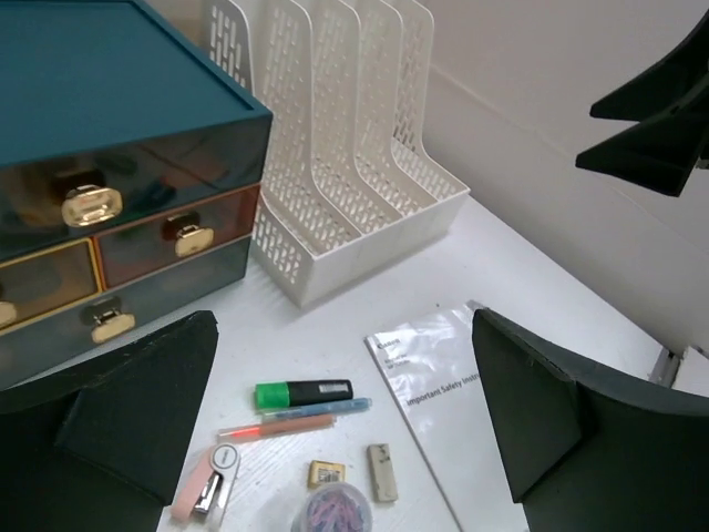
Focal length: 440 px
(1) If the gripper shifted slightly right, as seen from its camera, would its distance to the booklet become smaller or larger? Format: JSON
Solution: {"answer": "smaller"}
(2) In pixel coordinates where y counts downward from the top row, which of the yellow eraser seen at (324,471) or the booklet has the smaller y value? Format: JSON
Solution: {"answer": "the booklet"}
